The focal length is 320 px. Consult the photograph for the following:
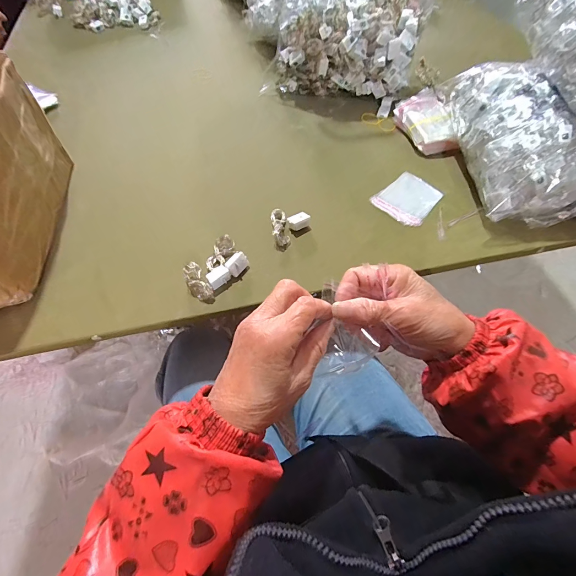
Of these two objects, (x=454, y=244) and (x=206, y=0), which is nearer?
(x=454, y=244)

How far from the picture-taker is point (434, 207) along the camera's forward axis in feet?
1.50

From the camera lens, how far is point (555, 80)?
0.42 meters

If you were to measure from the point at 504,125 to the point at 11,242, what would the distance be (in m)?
0.62

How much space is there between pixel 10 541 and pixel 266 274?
870 millimetres

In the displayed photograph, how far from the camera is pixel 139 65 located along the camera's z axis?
66.0cm

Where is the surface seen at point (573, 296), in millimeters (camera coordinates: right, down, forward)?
(926, 28, 1026)

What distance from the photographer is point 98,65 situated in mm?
672

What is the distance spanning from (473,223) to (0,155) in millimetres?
575

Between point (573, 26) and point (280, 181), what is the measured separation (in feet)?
1.38

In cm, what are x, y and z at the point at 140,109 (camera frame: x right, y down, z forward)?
(-26.3, -31.7, 56.2)

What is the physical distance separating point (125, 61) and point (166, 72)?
0.349ft

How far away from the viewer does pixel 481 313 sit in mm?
987

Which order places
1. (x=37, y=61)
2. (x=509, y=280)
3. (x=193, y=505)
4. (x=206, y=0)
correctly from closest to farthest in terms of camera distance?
(x=193, y=505) < (x=37, y=61) < (x=206, y=0) < (x=509, y=280)

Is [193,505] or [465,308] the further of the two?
[465,308]

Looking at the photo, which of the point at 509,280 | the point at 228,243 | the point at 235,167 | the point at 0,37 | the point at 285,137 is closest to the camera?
the point at 228,243

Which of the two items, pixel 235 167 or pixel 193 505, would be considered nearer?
pixel 193 505

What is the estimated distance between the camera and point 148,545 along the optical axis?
18.3cm

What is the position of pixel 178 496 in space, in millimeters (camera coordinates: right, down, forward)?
(-65, 123, 187)

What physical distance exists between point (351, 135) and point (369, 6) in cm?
20.4

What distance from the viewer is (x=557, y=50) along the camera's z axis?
0.41 m

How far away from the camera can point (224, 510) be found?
18.7 cm

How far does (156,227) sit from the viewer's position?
42.7cm
